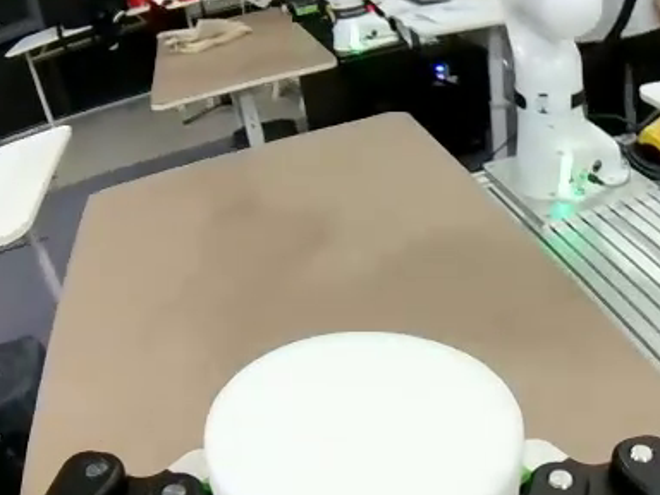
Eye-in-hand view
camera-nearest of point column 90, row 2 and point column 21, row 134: Point column 90, row 2.
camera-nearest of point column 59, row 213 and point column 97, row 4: Point column 59, row 213.
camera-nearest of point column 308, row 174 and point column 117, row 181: Point column 308, row 174.
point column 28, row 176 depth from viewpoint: 1.25 meters.
